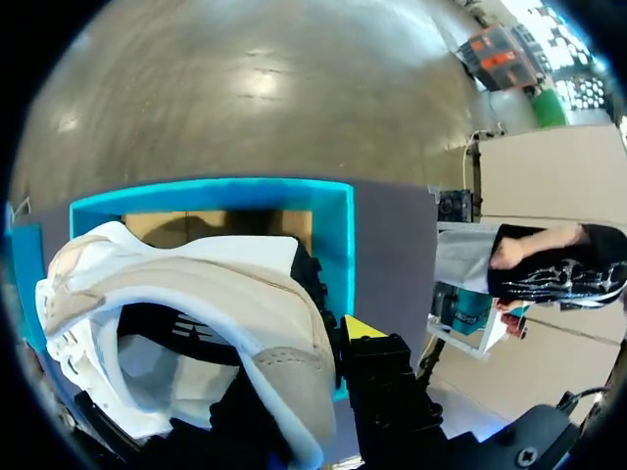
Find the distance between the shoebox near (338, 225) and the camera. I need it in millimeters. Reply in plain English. 243 mm, roughly.
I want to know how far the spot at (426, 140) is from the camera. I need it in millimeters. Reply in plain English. 1454 mm or so.
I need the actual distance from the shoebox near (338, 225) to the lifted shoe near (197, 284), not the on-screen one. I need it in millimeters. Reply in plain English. That's roughly 188 mm.
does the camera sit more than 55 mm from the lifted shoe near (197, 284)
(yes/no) Yes.
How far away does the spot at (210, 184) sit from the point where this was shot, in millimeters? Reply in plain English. Somewhere near 167 mm.
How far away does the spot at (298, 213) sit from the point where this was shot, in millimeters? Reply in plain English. Roughly 335 mm.
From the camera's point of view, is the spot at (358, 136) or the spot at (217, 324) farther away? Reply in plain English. That's the spot at (358, 136).
